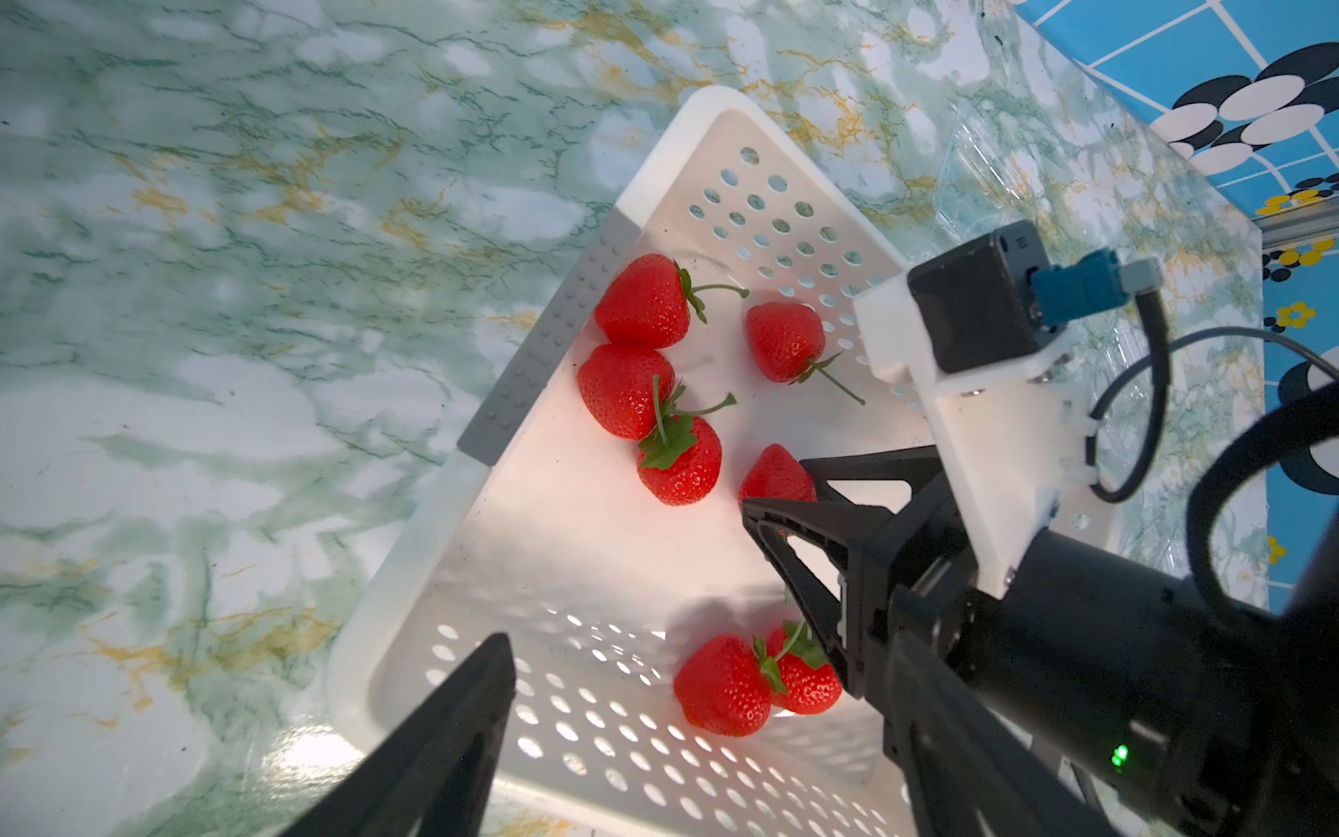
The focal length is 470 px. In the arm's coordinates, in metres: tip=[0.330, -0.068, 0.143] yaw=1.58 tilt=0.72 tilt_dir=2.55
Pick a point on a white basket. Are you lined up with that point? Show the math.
White basket: pixel (541, 550)
Going straight down, the gripper lands at: (561, 543)
Offset right in the image ~ -0.009 m
Offset up in the image ~ -0.002 m
Image right, in the arm's axes = (cos(yaw), sin(yaw)) = (cos(1.58), sin(1.58)) = (-0.009, 1.000)
Image up, in the arm's axes = (-sin(yaw), cos(yaw)) = (-1.000, -0.009)
Move = offset right * image right + offset up * image up = -0.009 * (-0.009, 1.000) + (-0.002) * (-1.000, -0.009) = (0.002, -0.009) m
Target = tip + move = (0.330, -0.068) + (0.002, -0.009) = (0.332, -0.077) m
Distance to move = sqrt(0.002**2 + (-0.009)**2) = 0.009 m
Lined up (within 0.02 m)? 0.009 < 0.02, so yes
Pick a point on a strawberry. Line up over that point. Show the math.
Strawberry: pixel (648, 298)
Going straight down, the gripper lands at: (561, 543)
Offset right in the image ~ 0.027 m
Offset up in the image ~ 0.101 m
Image right, in the arm's axes = (cos(yaw), sin(yaw)) = (cos(1.58), sin(1.58)) = (-0.009, 1.000)
Image up, in the arm's axes = (-sin(yaw), cos(yaw)) = (-1.000, -0.009)
Move = offset right * image right + offset up * image up = 0.027 * (-0.009, 1.000) + 0.101 * (-1.000, -0.009) = (-0.101, 0.026) m
Target = tip + move = (0.330, -0.068) + (-0.101, 0.026) = (0.229, -0.042) m
Distance to move = sqrt((-0.101)**2 + 0.026**2) = 0.104 m
Lined up before the move (within 0.02 m)? 0.104 >= 0.02, so no
